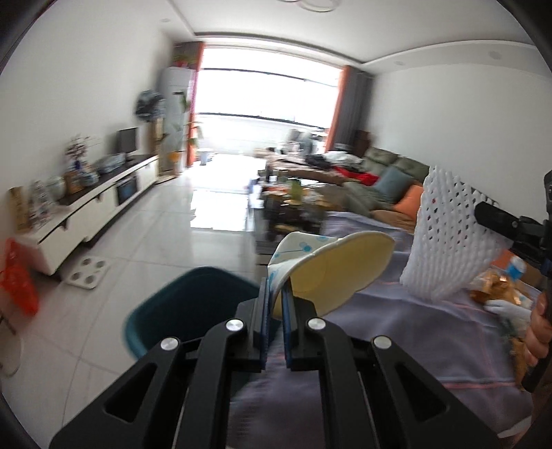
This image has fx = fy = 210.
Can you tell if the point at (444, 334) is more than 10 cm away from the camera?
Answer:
Yep.
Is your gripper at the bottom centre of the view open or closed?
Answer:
It is closed, with its tips together at a pale curved object.
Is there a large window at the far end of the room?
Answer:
Yes, there is a large bright window at the far end.
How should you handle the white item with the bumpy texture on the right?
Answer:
Gently, without tugging or tearing it.
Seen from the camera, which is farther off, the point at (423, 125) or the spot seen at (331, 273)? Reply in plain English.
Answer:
Between the point at (423, 125) and the spot seen at (331, 273), the one lying at greater depth is the point at (423, 125).
